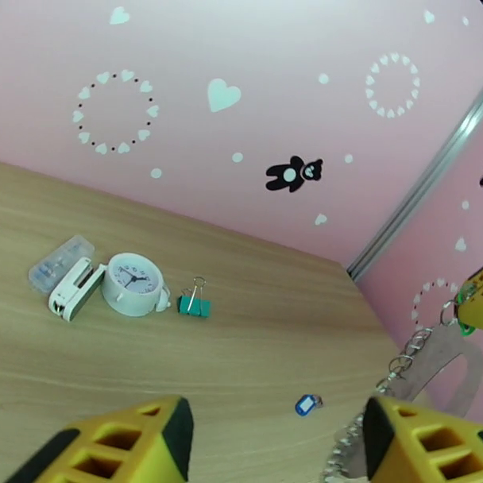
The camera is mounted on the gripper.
In normalised coordinates running from -1 at the left edge to +1 at the right edge, is the round white clock's horizontal coordinate negative or positive?
=> negative
Which side of the image centre has room free of the round white clock, right or left?
=> right
To push the teal binder clip toward the gripper, which side of it should your hand go on, left or right, as seen from the camera?
=> left
Relative to the gripper in the camera image, which side does the teal binder clip occupy, right or left?
=> left
